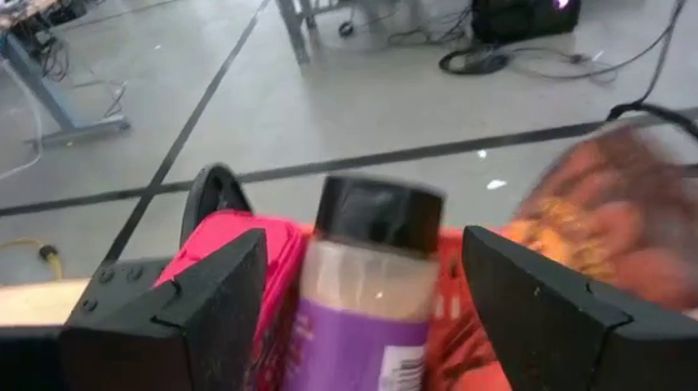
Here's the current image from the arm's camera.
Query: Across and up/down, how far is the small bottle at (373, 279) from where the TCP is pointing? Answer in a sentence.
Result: In the wrist camera view, aligning the jaws with the small bottle at (373, 279) takes a move of 6 millimetres right and 23 millimetres down.
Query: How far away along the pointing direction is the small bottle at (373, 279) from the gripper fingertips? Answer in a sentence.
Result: The axial distance from the jaws to the small bottle at (373, 279) is 16 millimetres.
